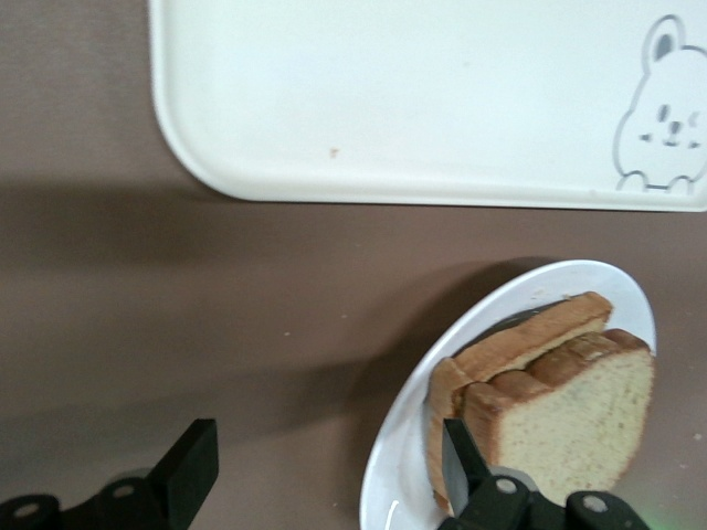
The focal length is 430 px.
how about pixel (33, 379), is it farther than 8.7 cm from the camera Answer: yes
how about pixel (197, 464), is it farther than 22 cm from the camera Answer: no
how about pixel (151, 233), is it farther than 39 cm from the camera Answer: no
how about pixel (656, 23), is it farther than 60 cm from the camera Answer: no
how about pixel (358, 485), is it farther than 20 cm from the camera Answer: yes
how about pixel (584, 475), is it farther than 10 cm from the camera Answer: yes
